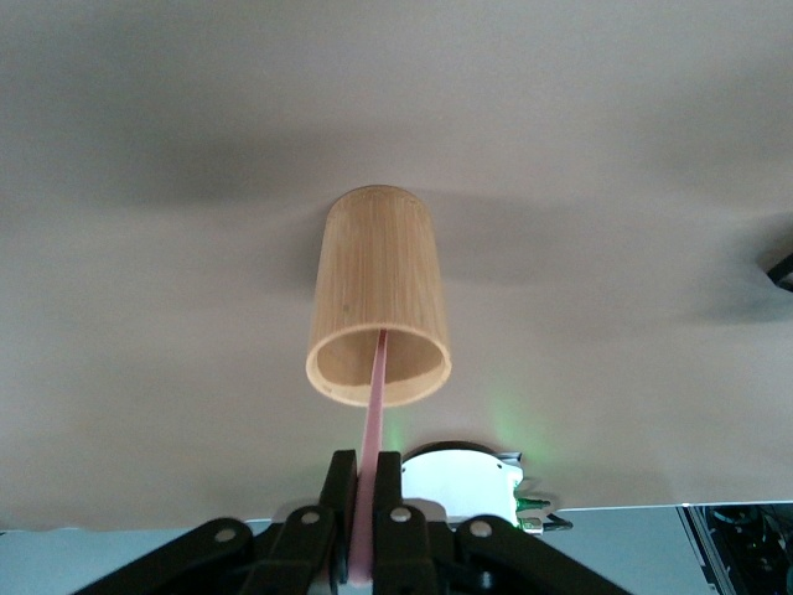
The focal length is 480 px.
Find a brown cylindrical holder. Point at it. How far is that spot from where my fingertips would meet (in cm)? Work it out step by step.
Where the fingertips would meet: pixel (367, 474), depth ~ 16.4 cm
Brown cylindrical holder: pixel (378, 278), depth ~ 26.8 cm
Ahead = object depth - fingertip depth = 26.8 - 16.4 = 10.4 cm
Right of the fingertips ~ -0.1 cm
Down from the fingertips ~ -7.2 cm
Straight-line distance = sqrt(ahead**2 + right**2 + down**2) = sqrt(10.4**2 + (-0.1)**2 + (-7.2)**2) = 12.6 cm
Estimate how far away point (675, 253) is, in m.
0.365
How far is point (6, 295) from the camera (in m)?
0.387
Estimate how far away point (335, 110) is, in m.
0.279
